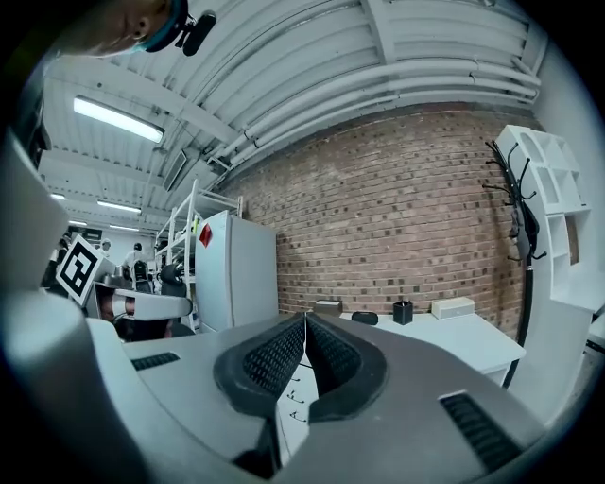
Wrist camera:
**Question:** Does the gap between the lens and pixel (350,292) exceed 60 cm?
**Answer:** yes

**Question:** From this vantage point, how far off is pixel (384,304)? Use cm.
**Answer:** 90.0 cm

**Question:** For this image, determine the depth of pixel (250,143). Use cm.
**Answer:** 147.0 cm

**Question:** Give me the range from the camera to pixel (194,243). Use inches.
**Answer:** 50.1 in

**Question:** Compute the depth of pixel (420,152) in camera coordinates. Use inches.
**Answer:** 33.2 in

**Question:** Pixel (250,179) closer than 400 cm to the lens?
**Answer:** yes

